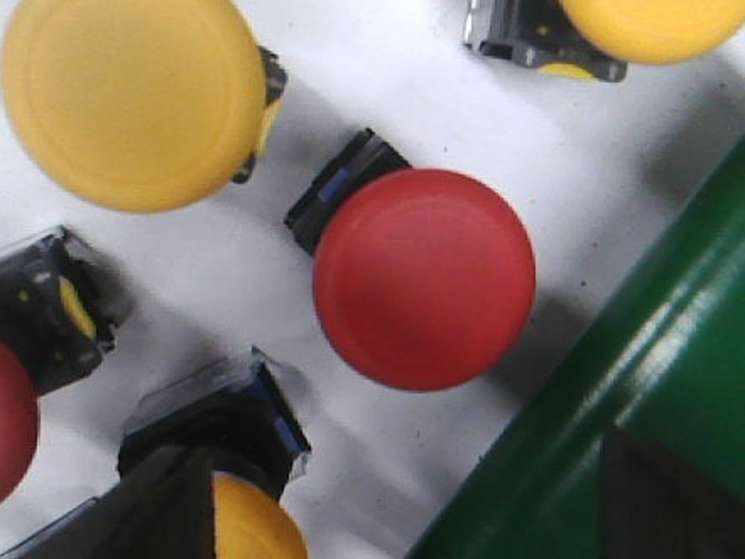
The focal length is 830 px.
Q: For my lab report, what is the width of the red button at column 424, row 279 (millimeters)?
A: around 38 mm
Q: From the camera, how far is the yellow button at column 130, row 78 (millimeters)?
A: around 123 mm
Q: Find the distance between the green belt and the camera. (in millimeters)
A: around 157 mm
